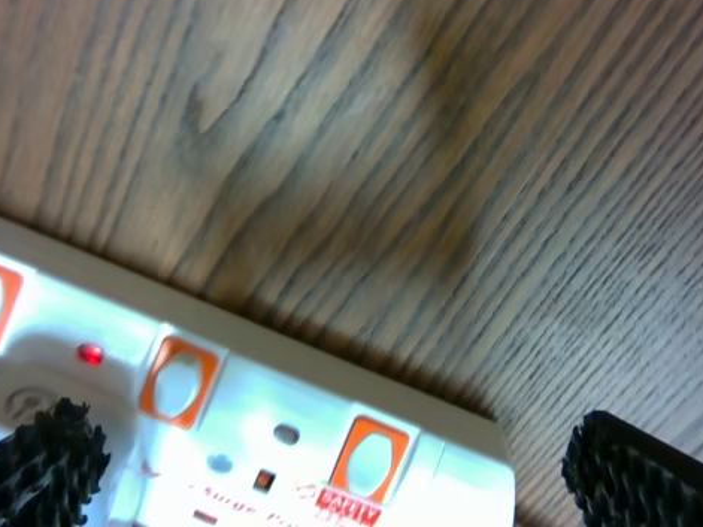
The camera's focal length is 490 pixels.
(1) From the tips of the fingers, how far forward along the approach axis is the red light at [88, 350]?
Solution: 0.028m
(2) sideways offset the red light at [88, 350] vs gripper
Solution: left: 0.065m
